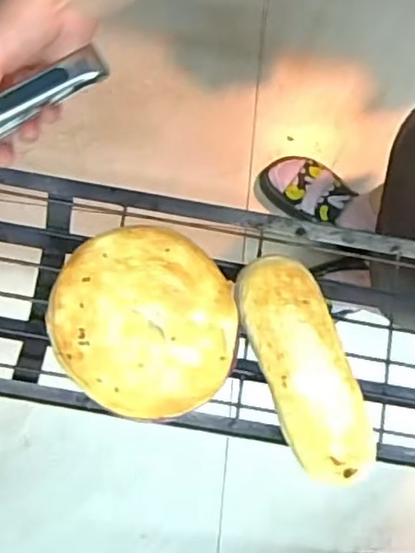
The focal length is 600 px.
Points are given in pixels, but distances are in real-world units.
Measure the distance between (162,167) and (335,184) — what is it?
0.312 m

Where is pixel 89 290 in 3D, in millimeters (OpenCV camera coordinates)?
(-73, 7, 366)

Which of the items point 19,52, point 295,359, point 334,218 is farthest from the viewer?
point 334,218

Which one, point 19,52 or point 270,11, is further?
point 270,11

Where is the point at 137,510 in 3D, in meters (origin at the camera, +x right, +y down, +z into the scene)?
(-0.128, 0.404, 1.112)

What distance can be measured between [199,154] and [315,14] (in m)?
0.367

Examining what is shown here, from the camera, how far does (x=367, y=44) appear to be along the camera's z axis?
45.96 inches

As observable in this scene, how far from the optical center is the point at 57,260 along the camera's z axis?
1.626 feet

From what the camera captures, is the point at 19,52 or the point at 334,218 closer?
the point at 19,52

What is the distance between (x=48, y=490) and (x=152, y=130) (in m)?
0.674

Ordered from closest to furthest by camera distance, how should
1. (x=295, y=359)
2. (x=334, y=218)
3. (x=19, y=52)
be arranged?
(x=19, y=52), (x=295, y=359), (x=334, y=218)

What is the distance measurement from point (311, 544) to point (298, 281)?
34.22 inches

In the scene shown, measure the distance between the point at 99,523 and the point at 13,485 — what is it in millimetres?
163

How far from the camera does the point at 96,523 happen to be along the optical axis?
109.9 centimetres

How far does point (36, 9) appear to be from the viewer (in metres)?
0.343

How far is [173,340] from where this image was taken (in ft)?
1.233

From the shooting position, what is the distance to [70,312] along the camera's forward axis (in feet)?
1.193

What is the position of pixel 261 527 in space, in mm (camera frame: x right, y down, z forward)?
(88, 433, 1149)

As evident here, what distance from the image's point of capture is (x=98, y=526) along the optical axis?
1.100 meters

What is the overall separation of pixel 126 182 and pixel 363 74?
50.6 cm

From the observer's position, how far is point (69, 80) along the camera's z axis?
1.257ft

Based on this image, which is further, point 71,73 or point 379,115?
point 379,115

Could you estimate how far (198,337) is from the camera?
0.381 meters
